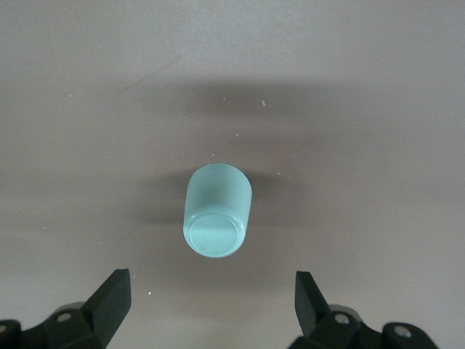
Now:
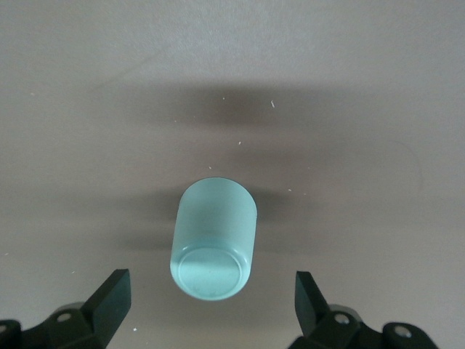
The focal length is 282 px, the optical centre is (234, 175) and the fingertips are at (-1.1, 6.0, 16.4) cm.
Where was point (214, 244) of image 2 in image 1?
[217, 212]
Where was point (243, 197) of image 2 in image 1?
[240, 178]
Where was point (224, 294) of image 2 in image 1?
[225, 251]
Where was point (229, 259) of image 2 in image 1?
[228, 223]
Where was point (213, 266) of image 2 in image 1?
[216, 229]
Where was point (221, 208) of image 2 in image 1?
[222, 185]
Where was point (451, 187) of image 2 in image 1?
[412, 171]
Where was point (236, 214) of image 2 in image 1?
[234, 190]
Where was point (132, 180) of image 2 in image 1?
[150, 166]
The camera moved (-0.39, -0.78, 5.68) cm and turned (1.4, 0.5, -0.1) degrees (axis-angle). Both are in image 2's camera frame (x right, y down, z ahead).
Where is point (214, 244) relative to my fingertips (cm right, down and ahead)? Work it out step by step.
Match in image 1: (217, 212)
Lens distortion: small
Without the rotation = (217, 212) rotated by (-1.4, -0.5, 0.1) degrees = (214, 219)
Shift in y = 219 - 244 = -25 px
Pixels from centre = 219 - 175 = 44 px
Depth = (focal length × move down - pixels from centre × move ahead) / shift = (282 × (-0.78) - 44 × 5.68) / (-25) = (-219.96 - 249.92) / (-25) = -469.88 / (-25) = 18.8 cm
Right of the camera = (x - centre x) × depth / focal length = (214 - 234) × 18.8 / 282 = -1.3 cm
Down from the camera = (y - centre y) × depth / focal length = (244 - 175) × 18.8 / 282 = 4.6 cm
From the fingertips = (right, down, depth) - fingertips = (-1.3, 4.6, 18.8) - (-1.1, 6.0, 16.4) = (-0.2, -1.4, 2.4) cm
Between the fingers? no
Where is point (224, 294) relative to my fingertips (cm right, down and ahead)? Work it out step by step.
Match in image 1: (225, 251)
Lens distortion: small
Without the rotation = (225, 251) rotated by (-1.4, -0.5, 0.1) degrees = (222, 258)
Shift in y = 258 - 294 = -36 px
Pixels from centre = 258 - 175 = 83 px
Depth = (focal length × move down - pixels from centre × move ahead) / shift = (282 × (-0.78) - 83 × 5.68) / (-36) = (-219.96 - 471.44) / (-36) = -691.4 / (-36) = 19.2 cm
Right of the camera = (x - centre x) × depth / focal length = (224 - 234) × 19.2 / 282 = -0.7 cm
Down from the camera = (y - centre y) × depth / focal length = (294 - 175) × 19.2 / 282 = 8.1 cm
From the fingertips = (right, down, depth) - fingertips = (-0.7, 8.1, 19.2) - (-1.1, 6.0, 16.4) = (0.4, 2.1, 2.8) cm
Between the fingers? no
